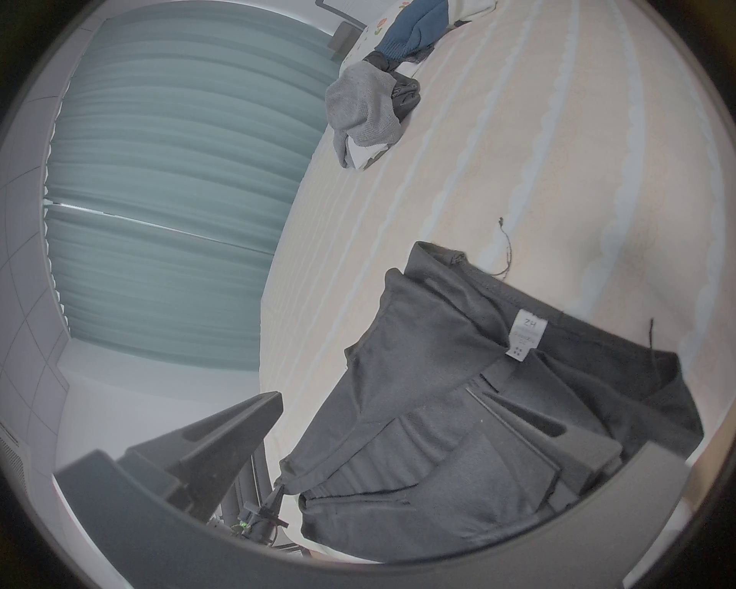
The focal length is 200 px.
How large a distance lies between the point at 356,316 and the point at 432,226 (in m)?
0.15

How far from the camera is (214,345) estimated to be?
178.0cm

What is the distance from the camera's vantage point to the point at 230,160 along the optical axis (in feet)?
3.26

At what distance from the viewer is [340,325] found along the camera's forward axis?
31.0cm

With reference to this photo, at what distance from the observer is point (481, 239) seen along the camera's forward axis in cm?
14.8

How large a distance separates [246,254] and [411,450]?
5.499ft

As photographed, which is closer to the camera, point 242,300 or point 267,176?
point 267,176

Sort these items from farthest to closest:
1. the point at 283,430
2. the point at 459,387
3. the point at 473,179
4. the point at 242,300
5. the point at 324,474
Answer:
the point at 242,300 → the point at 283,430 → the point at 324,474 → the point at 473,179 → the point at 459,387

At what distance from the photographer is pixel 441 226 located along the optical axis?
0.603 ft

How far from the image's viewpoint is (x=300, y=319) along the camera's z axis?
495mm

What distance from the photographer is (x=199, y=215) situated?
1101 mm

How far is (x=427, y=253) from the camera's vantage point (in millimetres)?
173

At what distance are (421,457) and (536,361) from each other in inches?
4.91

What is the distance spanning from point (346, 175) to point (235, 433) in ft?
1.64

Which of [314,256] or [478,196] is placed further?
[314,256]

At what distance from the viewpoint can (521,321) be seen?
0.353ft

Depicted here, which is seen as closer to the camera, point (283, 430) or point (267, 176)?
point (283, 430)

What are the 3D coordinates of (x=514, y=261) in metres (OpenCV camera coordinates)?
(0.108, -0.024, 0.124)

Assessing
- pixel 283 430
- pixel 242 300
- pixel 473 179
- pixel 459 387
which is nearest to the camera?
pixel 459 387

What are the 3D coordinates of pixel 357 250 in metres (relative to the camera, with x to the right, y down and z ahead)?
(-0.015, -0.068, 0.307)

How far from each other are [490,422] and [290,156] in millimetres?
1573

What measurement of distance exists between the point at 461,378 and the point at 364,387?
12.3cm

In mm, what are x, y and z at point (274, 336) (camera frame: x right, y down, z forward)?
(-389, 176, 772)
